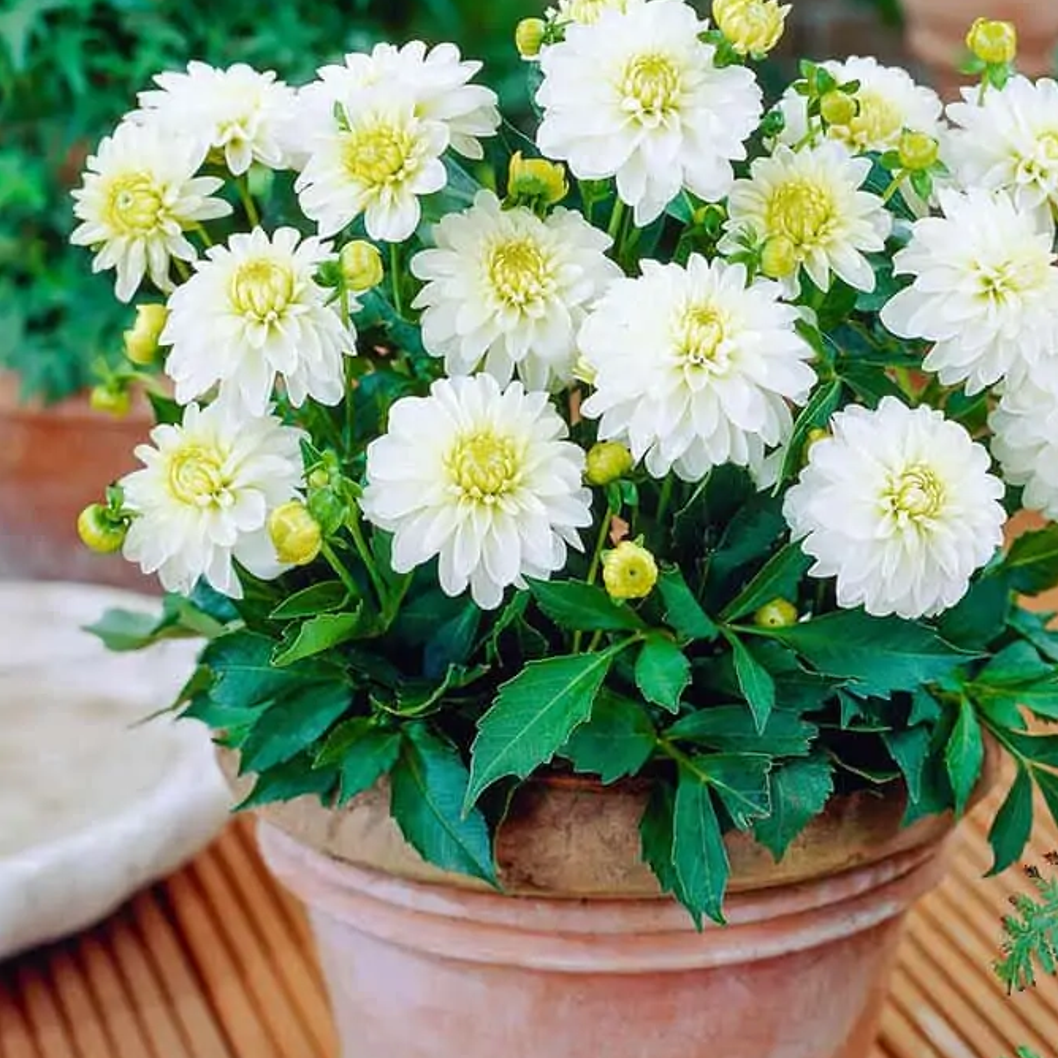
Please work out how wide the white dahlia flower at (696,368) is. Round it. Say it as you would aloud. -> Nine centimetres
